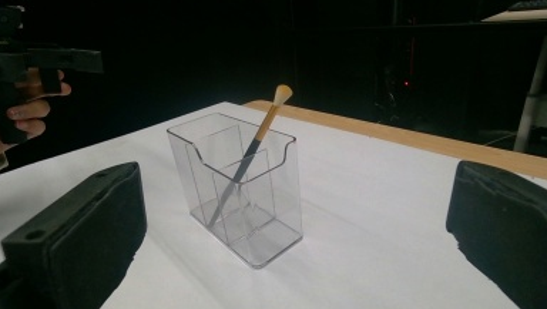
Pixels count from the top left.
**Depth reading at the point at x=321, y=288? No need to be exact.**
24 centimeters

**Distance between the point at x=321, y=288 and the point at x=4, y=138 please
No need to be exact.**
38 centimeters

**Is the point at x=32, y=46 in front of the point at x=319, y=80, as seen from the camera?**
Yes

